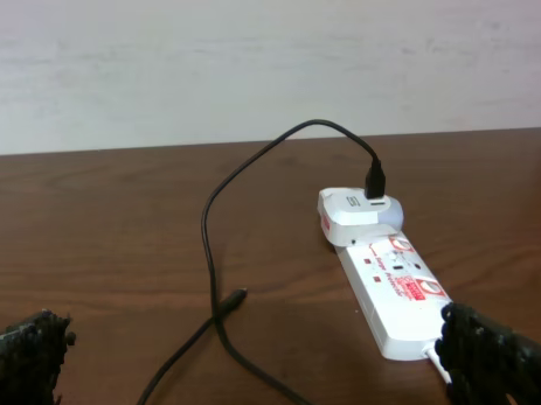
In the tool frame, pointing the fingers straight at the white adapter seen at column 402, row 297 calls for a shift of 4.7 inches right and 4.3 inches down.
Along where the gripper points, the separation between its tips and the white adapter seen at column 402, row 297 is 6.4 inches.
